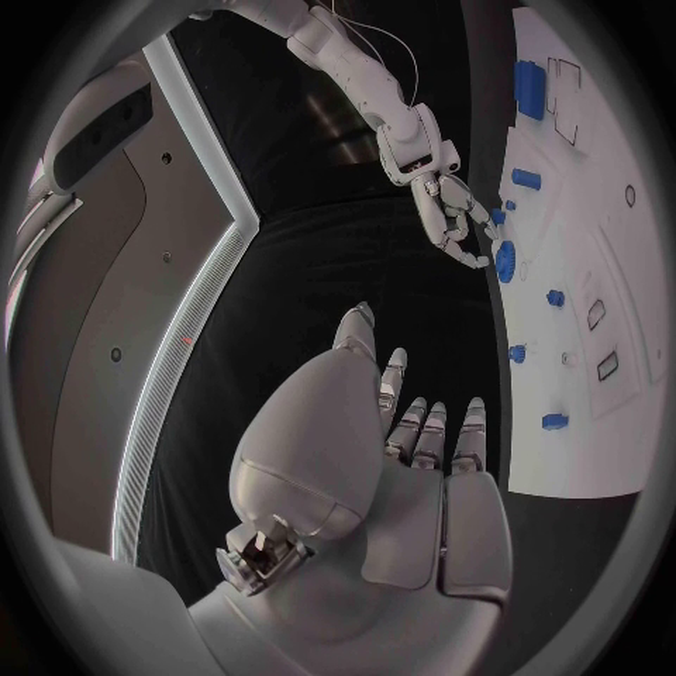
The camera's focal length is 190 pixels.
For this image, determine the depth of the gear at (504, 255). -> 22.4 centimetres
